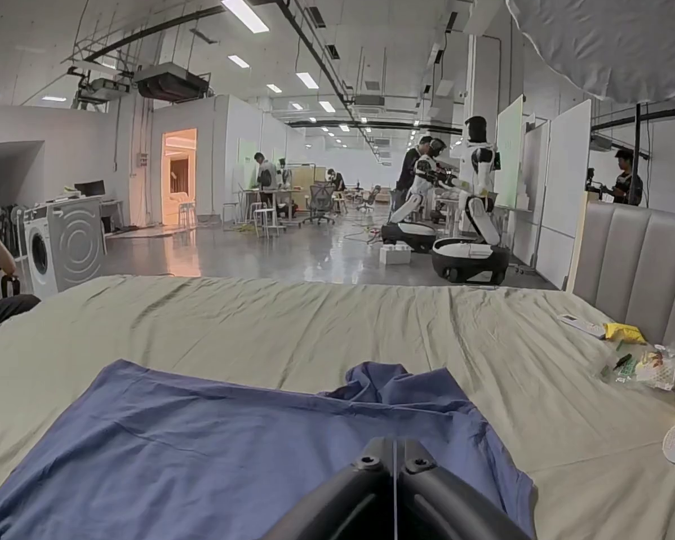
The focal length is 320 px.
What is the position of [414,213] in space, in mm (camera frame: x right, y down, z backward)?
(1039, -795, -4289)

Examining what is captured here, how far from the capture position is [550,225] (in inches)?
105.92

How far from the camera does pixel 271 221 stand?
18.823 feet

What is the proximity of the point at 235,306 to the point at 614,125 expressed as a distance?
9.758 meters

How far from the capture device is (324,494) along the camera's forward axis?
6.9 centimetres

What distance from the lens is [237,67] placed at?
21.775 feet

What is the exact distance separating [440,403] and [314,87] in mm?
8133

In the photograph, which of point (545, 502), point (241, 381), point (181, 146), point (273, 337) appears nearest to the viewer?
point (545, 502)

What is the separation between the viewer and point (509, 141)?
3.516 metres

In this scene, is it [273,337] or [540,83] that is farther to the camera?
[540,83]

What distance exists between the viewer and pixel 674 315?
43.9 centimetres

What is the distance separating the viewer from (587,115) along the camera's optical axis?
1.862 meters

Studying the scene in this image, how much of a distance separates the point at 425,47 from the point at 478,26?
2.877 meters

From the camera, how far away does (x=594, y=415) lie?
349 mm

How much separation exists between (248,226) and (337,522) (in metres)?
6.350

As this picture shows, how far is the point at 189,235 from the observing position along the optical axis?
564.9 centimetres

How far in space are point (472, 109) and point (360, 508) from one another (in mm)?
6333

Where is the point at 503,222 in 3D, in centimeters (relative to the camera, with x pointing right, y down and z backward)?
(214.8, -66.6, -379.4)

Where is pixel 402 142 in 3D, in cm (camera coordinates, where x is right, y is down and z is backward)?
(137.4, -294.3, -688.2)

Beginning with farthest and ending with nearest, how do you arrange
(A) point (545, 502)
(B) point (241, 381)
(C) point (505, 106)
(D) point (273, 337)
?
1. (C) point (505, 106)
2. (D) point (273, 337)
3. (B) point (241, 381)
4. (A) point (545, 502)

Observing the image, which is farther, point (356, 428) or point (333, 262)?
point (333, 262)

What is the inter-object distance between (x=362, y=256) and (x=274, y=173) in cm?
327.0

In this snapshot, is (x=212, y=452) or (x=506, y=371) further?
(x=506, y=371)
